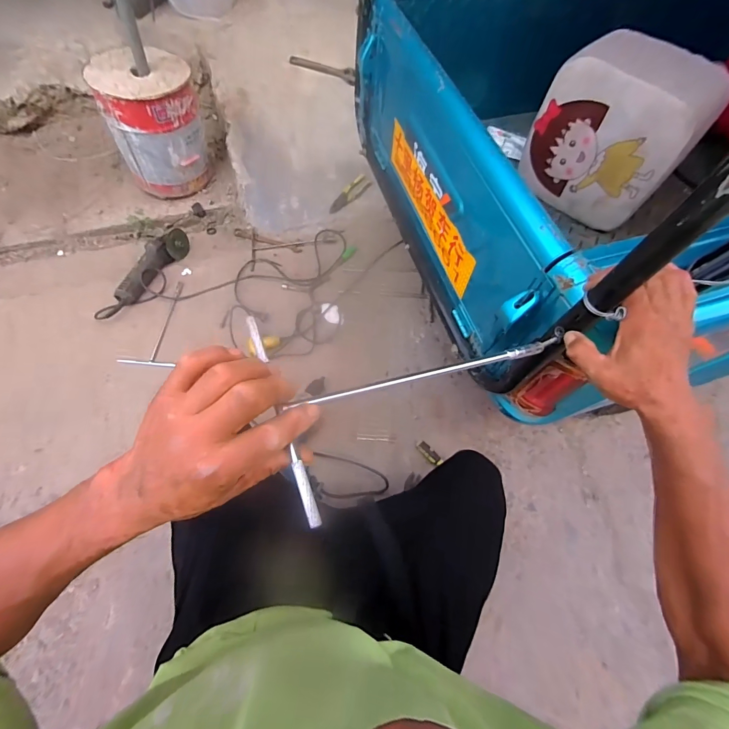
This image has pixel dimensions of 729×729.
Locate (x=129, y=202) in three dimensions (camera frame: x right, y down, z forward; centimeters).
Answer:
(-86.8, -59.8, 137.9)

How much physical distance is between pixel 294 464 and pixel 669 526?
1.179 ft

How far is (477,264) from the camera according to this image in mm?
606

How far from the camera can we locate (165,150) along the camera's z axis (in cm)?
124.0

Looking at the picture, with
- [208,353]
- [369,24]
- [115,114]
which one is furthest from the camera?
[115,114]

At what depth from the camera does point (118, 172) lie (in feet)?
4.80

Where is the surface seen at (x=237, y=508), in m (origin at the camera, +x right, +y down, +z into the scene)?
(-0.191, 0.217, 0.563)

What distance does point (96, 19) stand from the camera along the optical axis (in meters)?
1.55

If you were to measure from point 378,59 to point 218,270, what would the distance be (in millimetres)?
759

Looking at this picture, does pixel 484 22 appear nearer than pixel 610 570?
Yes

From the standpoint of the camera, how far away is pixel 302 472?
10.89 inches

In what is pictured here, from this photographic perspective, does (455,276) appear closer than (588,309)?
No

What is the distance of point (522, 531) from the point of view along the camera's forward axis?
2.983 feet

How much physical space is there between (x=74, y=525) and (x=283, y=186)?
4.683 ft

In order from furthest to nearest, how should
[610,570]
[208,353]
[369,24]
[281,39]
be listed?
[281,39] → [610,570] → [369,24] → [208,353]

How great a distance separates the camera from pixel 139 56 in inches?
42.97

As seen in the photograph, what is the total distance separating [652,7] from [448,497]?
125.2 centimetres

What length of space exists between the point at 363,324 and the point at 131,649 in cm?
93.7

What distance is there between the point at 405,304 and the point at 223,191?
84.6 centimetres

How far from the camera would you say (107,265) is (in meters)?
1.21

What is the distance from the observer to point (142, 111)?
1.12 m

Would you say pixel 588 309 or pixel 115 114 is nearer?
pixel 588 309

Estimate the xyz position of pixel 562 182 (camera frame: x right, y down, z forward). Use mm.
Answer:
(426, -393, 806)
